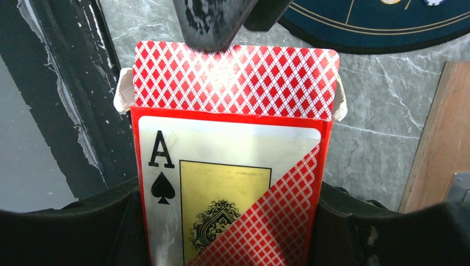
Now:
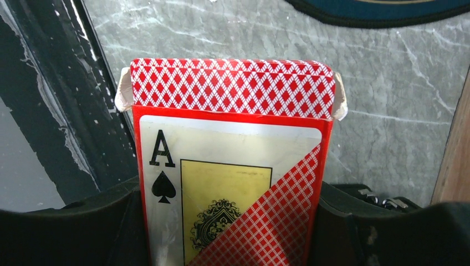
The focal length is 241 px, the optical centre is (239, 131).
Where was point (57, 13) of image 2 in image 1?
[80, 25]
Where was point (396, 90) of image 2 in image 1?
[373, 107]
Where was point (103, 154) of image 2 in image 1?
[112, 151]
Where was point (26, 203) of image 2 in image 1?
[37, 192]
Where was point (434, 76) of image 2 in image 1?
[407, 97]
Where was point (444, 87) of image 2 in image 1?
[414, 107]
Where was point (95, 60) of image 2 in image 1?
[110, 67]
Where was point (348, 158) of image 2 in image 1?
[330, 164]
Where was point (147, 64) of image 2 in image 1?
moved
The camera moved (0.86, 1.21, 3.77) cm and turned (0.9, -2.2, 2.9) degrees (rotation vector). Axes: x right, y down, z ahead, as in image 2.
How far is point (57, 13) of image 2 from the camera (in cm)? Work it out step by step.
Same point in image 1: (80, 25)
Lens distortion: small
Without the rotation = (80, 25) rotated by (-0.9, 2.2, -2.9) degrees = (89, 40)
Shift in x = 89 - 57 = 32 px
Pixels from centre = 89 - 239 = -150 px
Depth = (focal length × move right - pixels from centre × move ahead) / shift = (241 × 0.86 - (-150) × 3.77) / 32 = (207.26 - (-565.5)) / 32 = 772.76 / 32 = 24.1 cm
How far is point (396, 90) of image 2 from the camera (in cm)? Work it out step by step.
Same point in image 1: (373, 107)
Lens distortion: small
Without the rotation = (373, 107) rotated by (-0.9, 2.2, -2.9) degrees = (384, 103)
Shift in y = 103 - 90 = 13 px
Pixels from centre = 103 - 131 = -28 px
Depth = (focal length × move down - pixels from centre × move ahead) / shift = (241 × 1.21 - (-28) × 3.77) / 13 = (291.61 - (-105.56)) / 13 = 397.17 / 13 = 30.6 cm
